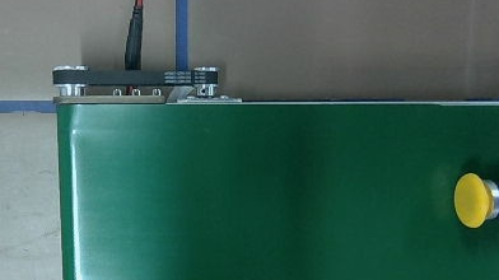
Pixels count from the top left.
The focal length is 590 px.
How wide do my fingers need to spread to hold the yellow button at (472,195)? For the yellow button at (472,195), the width is 0.032 m.
